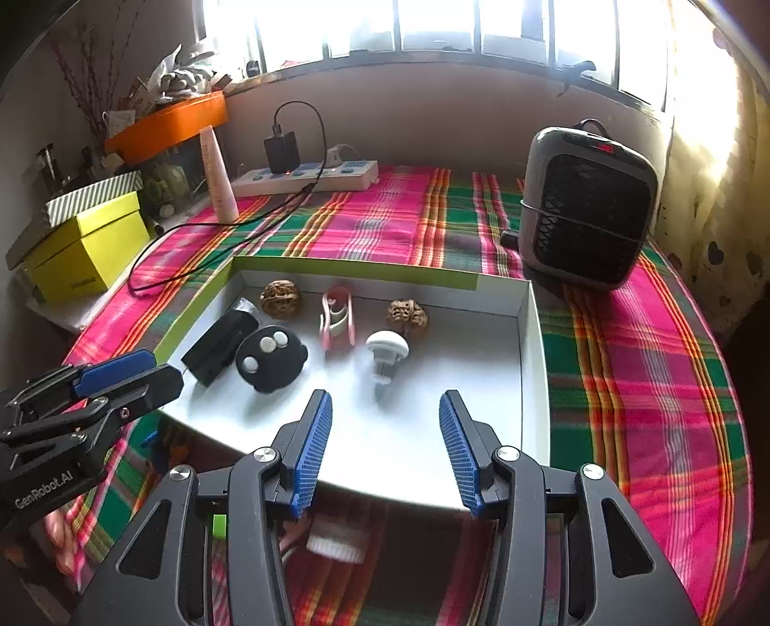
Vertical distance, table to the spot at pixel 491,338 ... 0cm
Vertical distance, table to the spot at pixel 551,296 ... 0cm
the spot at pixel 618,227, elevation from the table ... 7cm
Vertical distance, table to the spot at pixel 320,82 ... 17cm
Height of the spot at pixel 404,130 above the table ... 6cm
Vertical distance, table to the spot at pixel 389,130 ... 6cm
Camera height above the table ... 16cm
